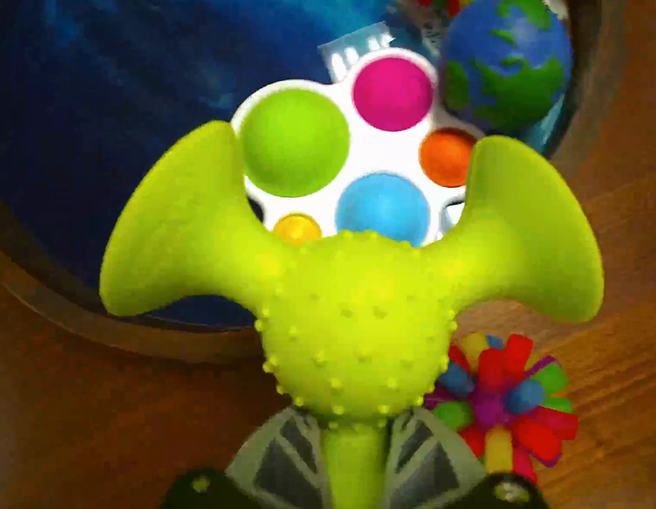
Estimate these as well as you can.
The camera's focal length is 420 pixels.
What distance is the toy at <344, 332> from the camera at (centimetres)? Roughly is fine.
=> Around 9 centimetres.
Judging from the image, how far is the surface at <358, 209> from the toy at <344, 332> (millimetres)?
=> Somewhere around 129 millimetres.
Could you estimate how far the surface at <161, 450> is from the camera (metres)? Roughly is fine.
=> Its depth is about 0.23 metres.
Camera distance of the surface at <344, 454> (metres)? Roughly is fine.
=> Somewhere near 0.10 metres.
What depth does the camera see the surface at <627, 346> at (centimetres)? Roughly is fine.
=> Around 22 centimetres.
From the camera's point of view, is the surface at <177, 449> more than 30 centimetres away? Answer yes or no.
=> No.
